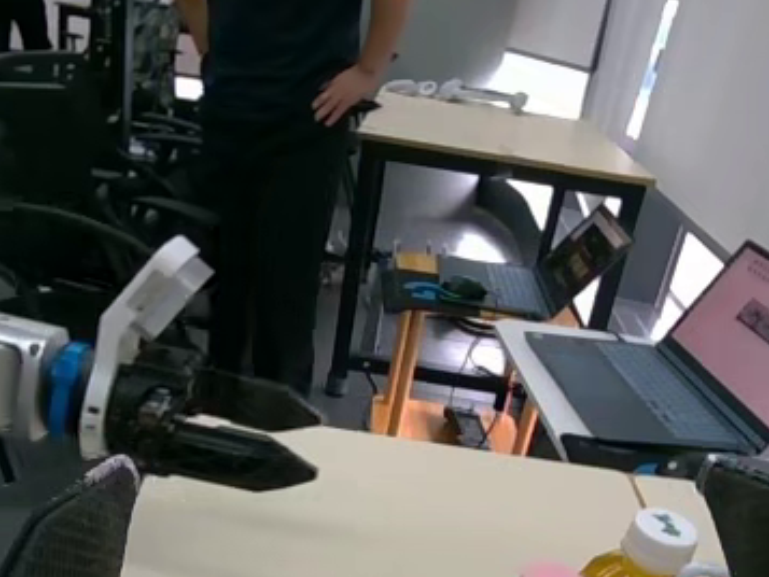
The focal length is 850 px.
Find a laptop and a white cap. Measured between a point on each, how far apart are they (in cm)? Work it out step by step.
Laptop: pixel (767, 334), depth ≈ 116.5 cm
White cap: pixel (662, 539), depth ≈ 36.6 cm
Difference in the image plane ≈ 46.3 cm
Depth difference = 116.5 - 36.6 = 79.9 cm
Distance = √(difference in the image plane² + depth difference²) = √(46.3² + 79.9²) = 92.3 cm
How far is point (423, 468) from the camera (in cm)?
68.0
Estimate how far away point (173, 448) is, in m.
0.399
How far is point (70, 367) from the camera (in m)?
0.406
